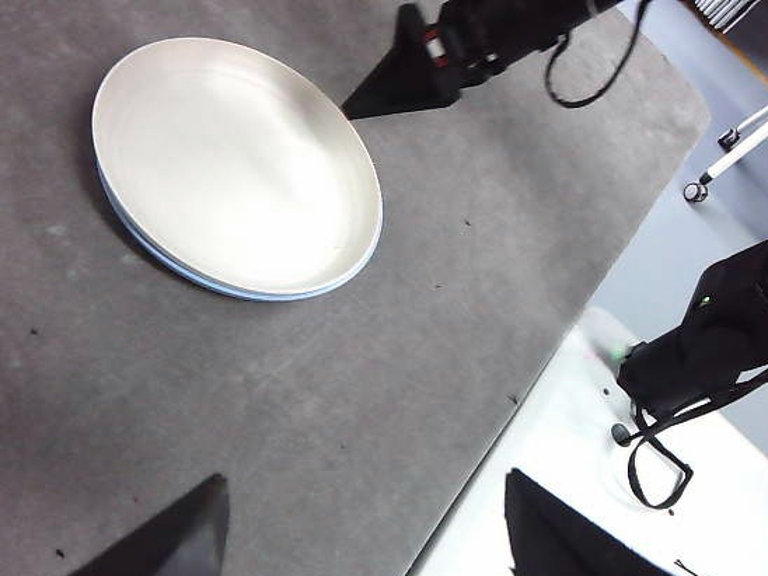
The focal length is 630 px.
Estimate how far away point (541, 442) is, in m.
0.48
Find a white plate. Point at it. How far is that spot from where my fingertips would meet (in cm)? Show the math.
Where the fingertips would meet: at (374, 490), depth ≈ 12.3 cm
White plate: at (240, 160), depth ≈ 46.6 cm
Forward = object depth − fingertip depth = 46.6 − 12.3 = 34.3 cm
Right of the fingertips ≈ -9.5 cm
Down from the fingertips ≈ -15.9 cm
Distance = √(forward² + right² + down²) = √(34.3² + (-9.5)² + (-15.9)²) = 39.0 cm
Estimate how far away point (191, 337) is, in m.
0.40
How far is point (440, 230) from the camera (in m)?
0.53
